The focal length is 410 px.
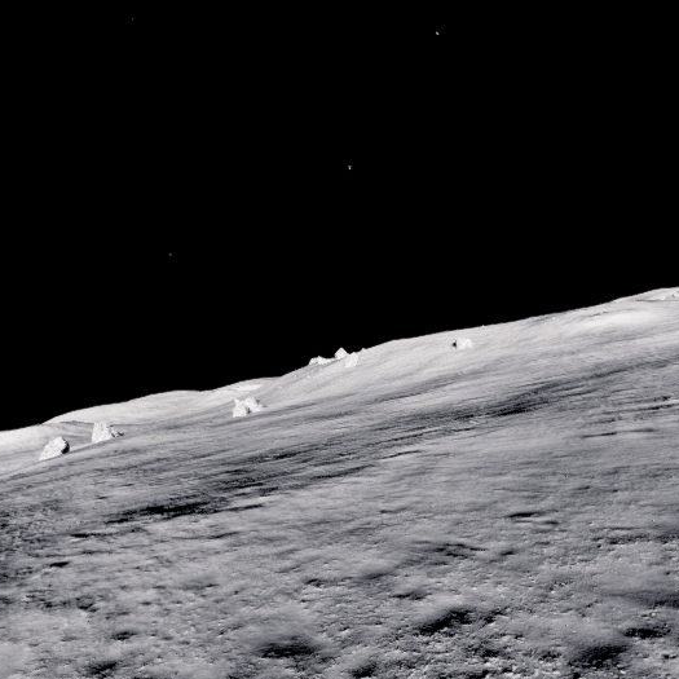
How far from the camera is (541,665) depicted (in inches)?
207

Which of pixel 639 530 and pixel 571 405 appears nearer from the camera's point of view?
pixel 639 530

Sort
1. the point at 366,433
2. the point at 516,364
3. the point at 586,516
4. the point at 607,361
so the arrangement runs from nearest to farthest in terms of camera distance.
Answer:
the point at 586,516, the point at 366,433, the point at 607,361, the point at 516,364

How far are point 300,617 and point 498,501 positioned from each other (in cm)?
649

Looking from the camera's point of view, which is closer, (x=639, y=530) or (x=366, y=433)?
(x=639, y=530)

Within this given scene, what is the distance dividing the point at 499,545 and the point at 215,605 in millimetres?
6157

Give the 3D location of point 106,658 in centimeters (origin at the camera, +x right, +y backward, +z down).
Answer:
(-428, -690, 590)

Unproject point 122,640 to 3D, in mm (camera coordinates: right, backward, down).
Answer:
(-4268, -7426, 5949)

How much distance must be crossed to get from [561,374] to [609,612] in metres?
38.8

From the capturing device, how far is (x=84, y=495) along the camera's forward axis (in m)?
25.6

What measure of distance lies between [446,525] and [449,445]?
9.64 meters

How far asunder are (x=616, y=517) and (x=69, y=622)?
12.3 meters

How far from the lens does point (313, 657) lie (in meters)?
6.07

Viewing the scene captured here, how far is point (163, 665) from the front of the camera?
254 inches

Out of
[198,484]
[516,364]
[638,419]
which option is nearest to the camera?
[638,419]

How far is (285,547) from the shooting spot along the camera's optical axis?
1071 cm

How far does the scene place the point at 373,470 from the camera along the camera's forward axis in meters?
17.6

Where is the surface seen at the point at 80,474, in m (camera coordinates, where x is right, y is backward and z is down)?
(-25.48, -38.08, 13.44)

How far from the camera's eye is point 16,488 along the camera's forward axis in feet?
118

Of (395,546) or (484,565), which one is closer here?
(484,565)

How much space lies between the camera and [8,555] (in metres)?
14.8

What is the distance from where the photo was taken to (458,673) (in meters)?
5.32

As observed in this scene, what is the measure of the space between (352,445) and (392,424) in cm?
637
